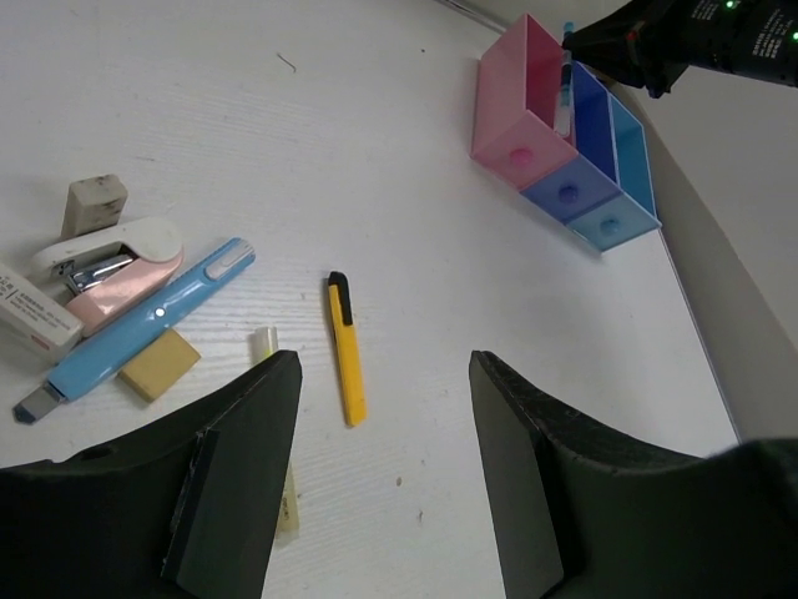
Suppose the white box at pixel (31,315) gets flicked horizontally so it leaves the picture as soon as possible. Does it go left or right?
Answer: Left
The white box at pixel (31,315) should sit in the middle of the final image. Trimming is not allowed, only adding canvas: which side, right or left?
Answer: Left
